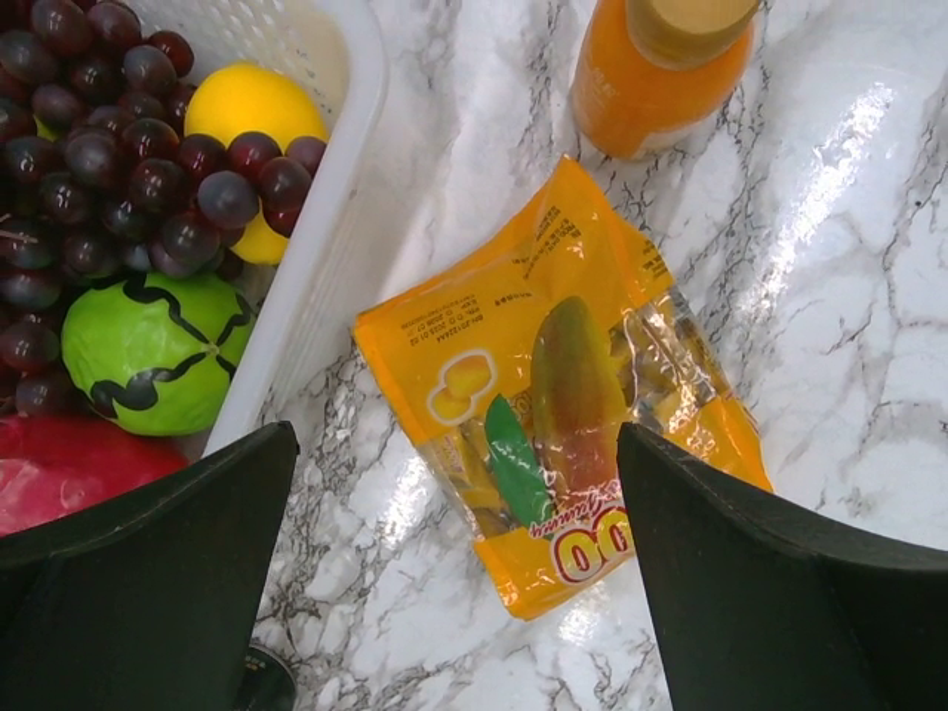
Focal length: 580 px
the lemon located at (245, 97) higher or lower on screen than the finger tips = higher
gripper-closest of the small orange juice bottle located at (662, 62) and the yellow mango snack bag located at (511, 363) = the yellow mango snack bag
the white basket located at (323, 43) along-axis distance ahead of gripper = 15 centimeters
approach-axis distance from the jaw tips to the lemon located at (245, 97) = 15 centimeters
